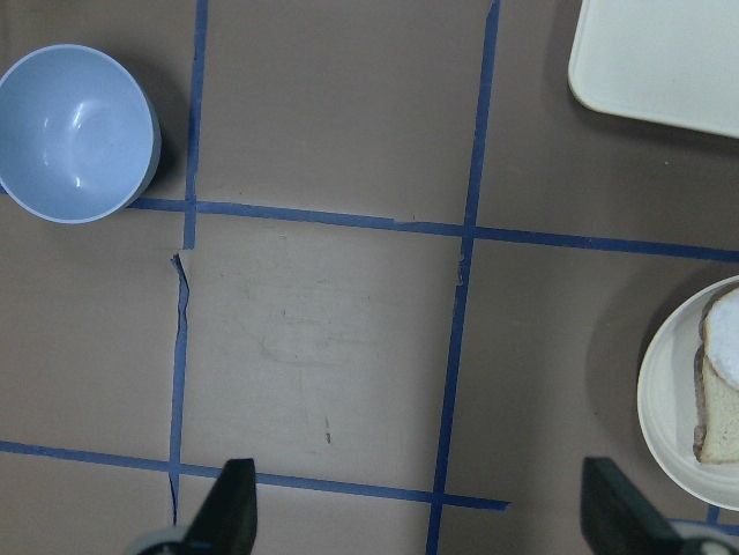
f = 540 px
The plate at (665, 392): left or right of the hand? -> right
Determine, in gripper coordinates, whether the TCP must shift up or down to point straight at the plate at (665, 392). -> down
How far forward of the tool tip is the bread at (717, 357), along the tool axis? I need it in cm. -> 26.8 centimeters
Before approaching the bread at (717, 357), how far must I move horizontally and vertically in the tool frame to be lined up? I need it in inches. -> right: 10.3 inches, then down: 1.4 inches
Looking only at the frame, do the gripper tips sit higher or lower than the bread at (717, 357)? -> lower
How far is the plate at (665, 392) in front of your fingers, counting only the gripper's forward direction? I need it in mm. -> 288 millimeters
